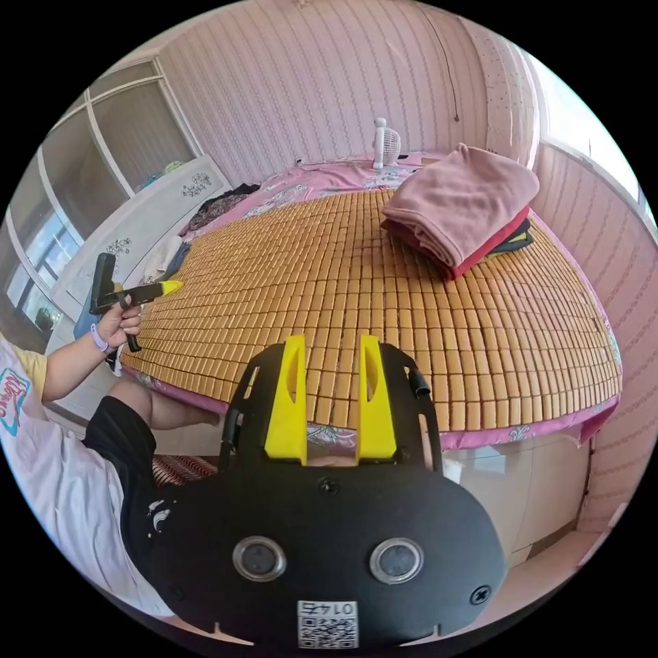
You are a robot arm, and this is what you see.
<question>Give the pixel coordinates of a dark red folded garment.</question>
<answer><480, 257></answer>
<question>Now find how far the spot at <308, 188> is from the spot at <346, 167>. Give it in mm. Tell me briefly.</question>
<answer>Roughly 379 mm in a straight line.</answer>
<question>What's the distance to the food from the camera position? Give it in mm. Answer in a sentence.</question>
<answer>I'd need a view that shows the food, and this one doesn't.</answer>
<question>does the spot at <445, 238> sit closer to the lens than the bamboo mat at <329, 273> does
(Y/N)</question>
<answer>Y.</answer>
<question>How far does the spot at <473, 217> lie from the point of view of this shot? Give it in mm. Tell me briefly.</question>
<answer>About 247 mm from the camera.</answer>
